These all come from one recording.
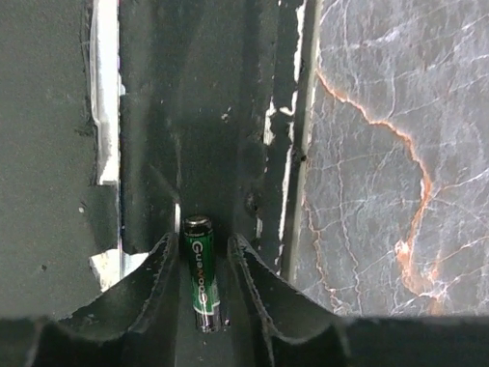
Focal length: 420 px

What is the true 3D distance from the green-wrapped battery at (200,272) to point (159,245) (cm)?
Estimated: 2.4cm.
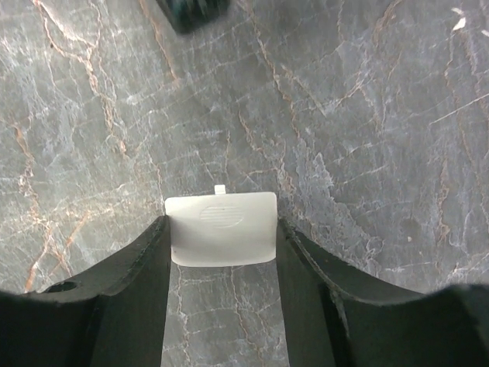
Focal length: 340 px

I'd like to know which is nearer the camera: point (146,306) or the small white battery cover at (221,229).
It looks like point (146,306) is nearer.
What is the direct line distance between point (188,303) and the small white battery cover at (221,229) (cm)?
6.7cm or so.
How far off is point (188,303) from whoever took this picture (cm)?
Approximately 18.9cm.
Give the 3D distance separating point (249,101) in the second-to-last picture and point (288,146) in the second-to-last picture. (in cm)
Roughly 2.1cm.
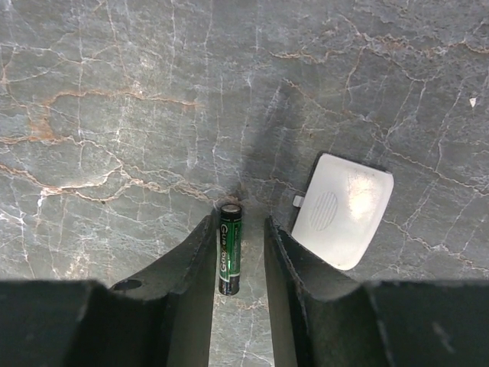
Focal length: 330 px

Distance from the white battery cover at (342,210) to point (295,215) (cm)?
~2.1cm
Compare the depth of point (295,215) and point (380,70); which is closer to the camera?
Point (380,70) sits closer.
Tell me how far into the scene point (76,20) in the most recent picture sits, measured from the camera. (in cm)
I'd say 12.7cm.
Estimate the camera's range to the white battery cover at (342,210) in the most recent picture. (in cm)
It's 14.5cm away.
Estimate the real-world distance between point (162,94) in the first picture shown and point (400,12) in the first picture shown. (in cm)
Estimated: 8.4cm.
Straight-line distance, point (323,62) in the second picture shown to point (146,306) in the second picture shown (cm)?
14.9cm or so.
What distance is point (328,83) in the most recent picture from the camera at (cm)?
Looks like 13.3cm.
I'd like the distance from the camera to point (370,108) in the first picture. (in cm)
It's about 15.0cm away.
